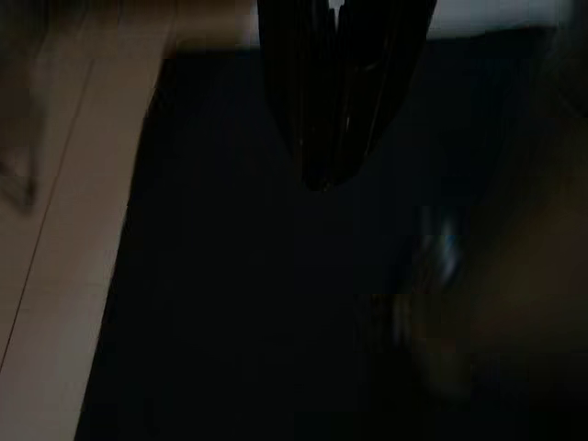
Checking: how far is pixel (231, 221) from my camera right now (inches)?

approximately 19.2 inches

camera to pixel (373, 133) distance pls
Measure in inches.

approximately 3.4 inches

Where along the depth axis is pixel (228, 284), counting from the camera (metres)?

approximately 0.462 metres

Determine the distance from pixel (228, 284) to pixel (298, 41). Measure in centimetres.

approximately 41.8 centimetres

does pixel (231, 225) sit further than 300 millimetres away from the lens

yes

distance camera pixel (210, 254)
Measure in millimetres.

approximately 479 millimetres

